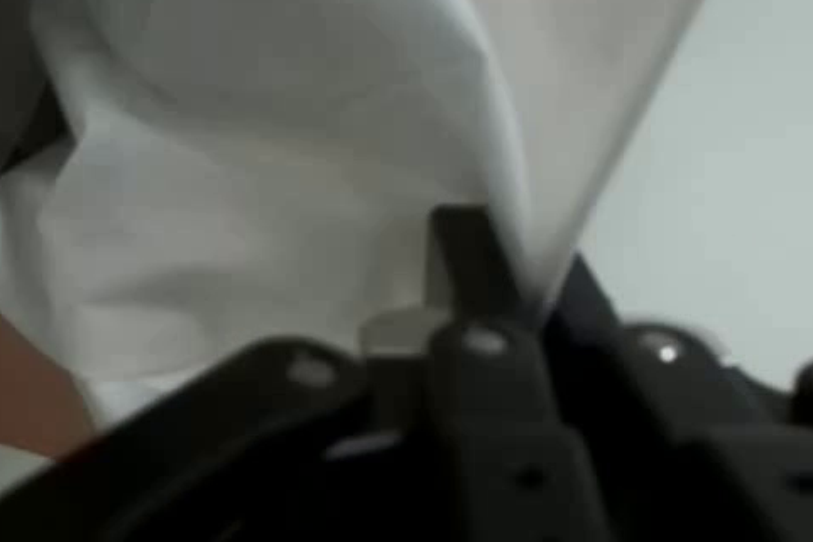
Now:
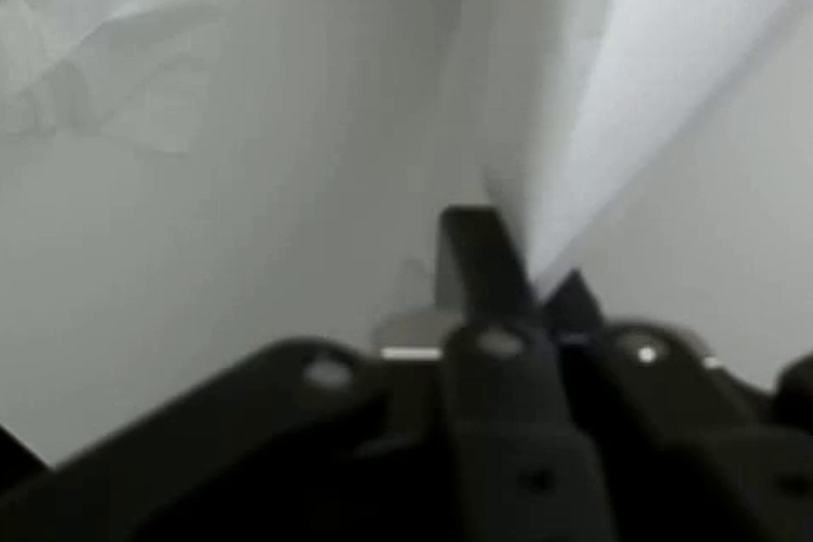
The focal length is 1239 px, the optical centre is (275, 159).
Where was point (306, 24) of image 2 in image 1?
out of view
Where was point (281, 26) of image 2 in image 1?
out of view
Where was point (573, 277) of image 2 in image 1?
on the gripper
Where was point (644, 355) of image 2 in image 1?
on the gripper
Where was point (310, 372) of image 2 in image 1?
on the gripper
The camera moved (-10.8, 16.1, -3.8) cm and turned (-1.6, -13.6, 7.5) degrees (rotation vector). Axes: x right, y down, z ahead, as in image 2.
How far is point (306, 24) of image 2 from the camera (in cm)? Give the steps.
Match in image 1: out of view, so can't triangulate
Depth by eye ≈ 52.5 cm
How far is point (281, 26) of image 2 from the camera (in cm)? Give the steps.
Match in image 1: out of view, so can't triangulate
Depth by eye ≈ 52.6 cm
